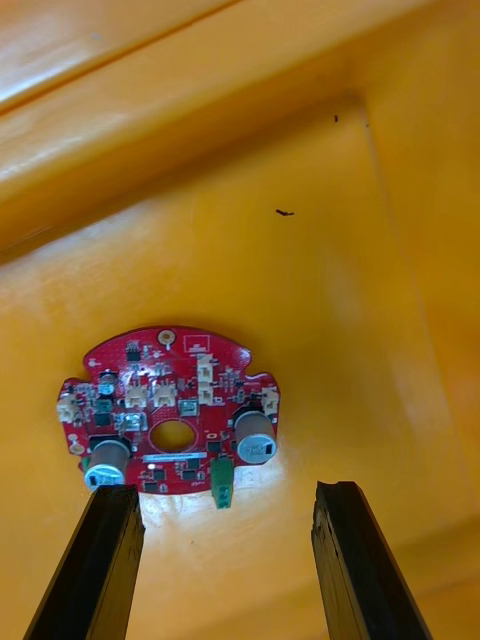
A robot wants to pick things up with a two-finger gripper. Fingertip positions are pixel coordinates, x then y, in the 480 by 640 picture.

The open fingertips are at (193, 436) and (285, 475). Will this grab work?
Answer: No

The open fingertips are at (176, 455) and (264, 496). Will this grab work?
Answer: Yes

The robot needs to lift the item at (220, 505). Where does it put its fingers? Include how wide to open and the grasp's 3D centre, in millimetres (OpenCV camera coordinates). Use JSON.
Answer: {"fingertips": [[186, 478], [256, 475]], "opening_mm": 32, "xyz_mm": [-4, 76, 178]}

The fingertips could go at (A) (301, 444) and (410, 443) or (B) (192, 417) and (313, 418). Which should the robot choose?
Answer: B

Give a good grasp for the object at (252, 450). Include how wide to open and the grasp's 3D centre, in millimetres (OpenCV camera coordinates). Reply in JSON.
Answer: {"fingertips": [[214, 419], [289, 427]], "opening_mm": 32, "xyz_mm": [9, 48, 165]}

